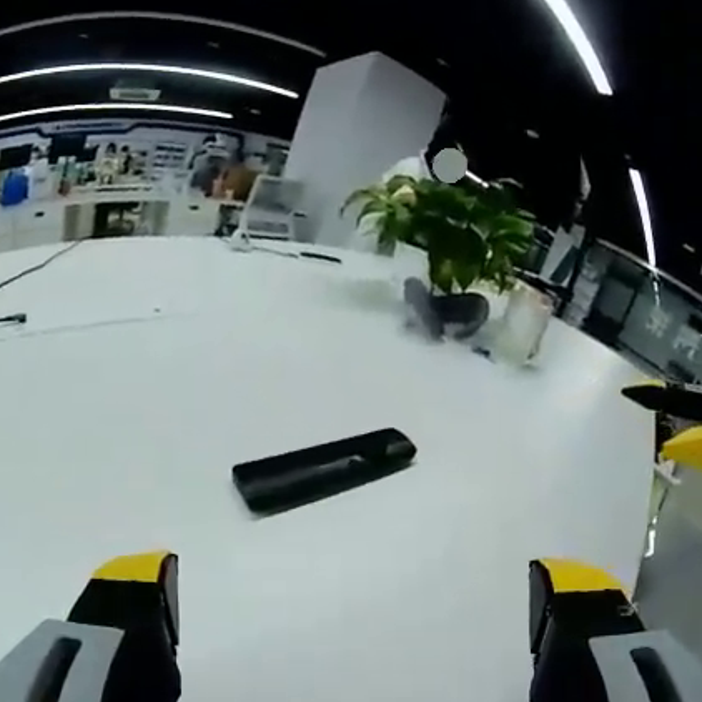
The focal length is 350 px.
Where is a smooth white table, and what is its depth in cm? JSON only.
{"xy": [59, 439], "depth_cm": 19.6}
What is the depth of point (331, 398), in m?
0.35
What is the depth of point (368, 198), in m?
0.62
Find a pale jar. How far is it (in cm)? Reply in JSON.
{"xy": [521, 325], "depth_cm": 59.1}
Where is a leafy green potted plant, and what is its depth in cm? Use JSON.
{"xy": [461, 243], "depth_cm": 59.3}
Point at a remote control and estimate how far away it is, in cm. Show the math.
Pixel: (323, 469)
Edge pixels: (319, 444), (332, 496)
Apparent size = sqrt((332 - 319)**2 + (496 - 444)**2) = 54 px
Real size ~ 4.1 cm
Depth = focal length * real size / apparent size = 350 * 4.1 / 54 = 26.6 cm
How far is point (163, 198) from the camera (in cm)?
202.5
